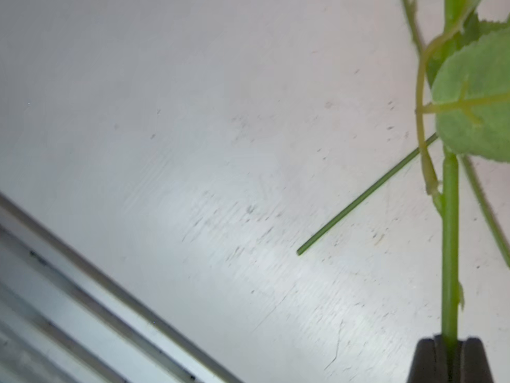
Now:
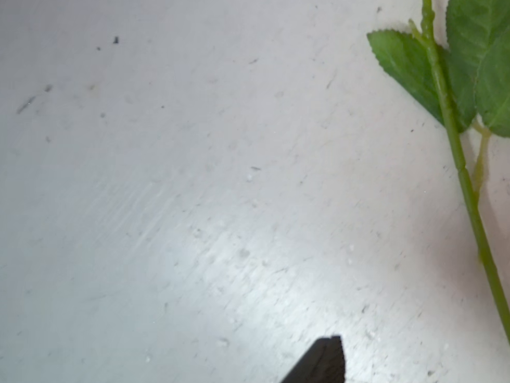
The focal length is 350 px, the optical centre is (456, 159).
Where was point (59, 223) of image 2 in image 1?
[195, 26]
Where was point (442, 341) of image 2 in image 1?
[396, 87]
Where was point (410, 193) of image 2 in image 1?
[379, 16]
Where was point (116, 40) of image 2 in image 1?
out of view
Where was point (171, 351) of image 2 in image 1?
[256, 91]
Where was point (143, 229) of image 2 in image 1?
[241, 30]
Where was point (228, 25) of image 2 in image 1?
out of view
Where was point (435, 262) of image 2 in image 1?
[392, 50]
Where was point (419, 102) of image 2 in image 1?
out of view
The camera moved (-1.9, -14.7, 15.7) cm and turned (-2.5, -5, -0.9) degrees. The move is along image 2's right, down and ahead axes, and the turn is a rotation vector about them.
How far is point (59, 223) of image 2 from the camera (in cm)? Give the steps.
Match in image 1: (195, 26)
Lens distortion: small, but non-square pixels can throw off triangulation
Depth by eye ≈ 15.2 cm
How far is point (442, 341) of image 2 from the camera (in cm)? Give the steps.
Match in image 1: (396, 87)
Lens distortion: small, but non-square pixels can throw off triangulation
Depth by eye ≈ 15.3 cm
